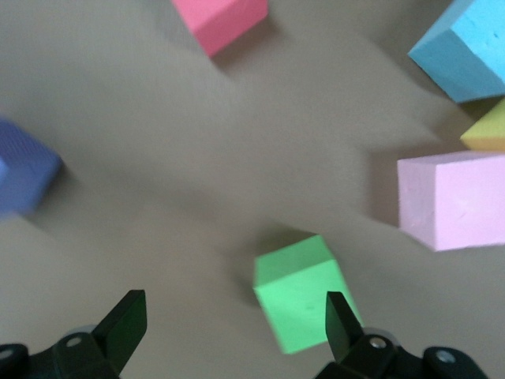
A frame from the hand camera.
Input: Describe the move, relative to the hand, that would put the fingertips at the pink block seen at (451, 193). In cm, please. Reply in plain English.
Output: Getting the fingertips onto the pink block seen at (451, 193) requires moving 14.6cm to the right, 5.8cm up and 5.1cm forward.
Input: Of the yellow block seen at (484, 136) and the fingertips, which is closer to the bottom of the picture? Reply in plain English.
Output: The fingertips are closer to the bottom edge than the yellow block seen at (484, 136).
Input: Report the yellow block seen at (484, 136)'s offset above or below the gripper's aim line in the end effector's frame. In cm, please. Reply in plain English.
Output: The up/down move of the end effector in its own frame that lines it up with the yellow block seen at (484, 136) is 9.9cm up.
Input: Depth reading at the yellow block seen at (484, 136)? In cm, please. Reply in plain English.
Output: The photo places the yellow block seen at (484, 136) at a depth of 23.2cm.
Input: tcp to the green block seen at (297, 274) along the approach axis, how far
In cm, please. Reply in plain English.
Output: For the fingertips to be even with the green block seen at (297, 274), the arm must advance 5.4cm.
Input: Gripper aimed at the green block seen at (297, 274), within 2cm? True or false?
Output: false
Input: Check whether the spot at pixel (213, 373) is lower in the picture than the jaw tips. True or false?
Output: True.
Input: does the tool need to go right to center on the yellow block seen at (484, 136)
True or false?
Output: true
